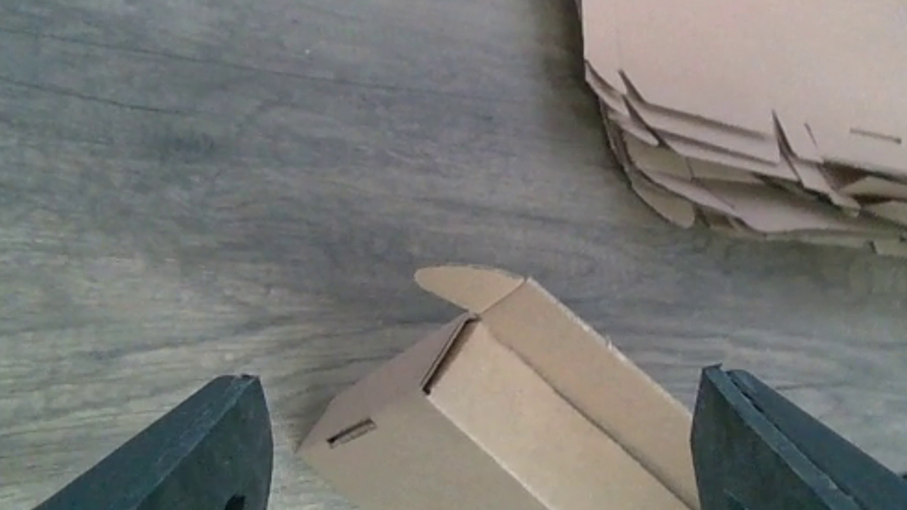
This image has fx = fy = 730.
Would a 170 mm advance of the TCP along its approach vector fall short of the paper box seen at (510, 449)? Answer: No
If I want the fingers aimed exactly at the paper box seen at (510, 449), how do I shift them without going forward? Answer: 8 mm right, then 92 mm down
